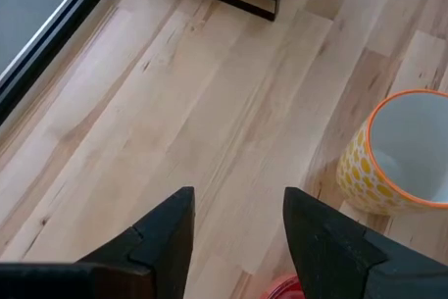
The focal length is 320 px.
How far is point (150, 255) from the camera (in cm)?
6.1
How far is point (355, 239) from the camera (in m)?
0.069
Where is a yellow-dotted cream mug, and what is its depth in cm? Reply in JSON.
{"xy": [421, 162], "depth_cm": 27.6}
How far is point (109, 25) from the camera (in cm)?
39.0
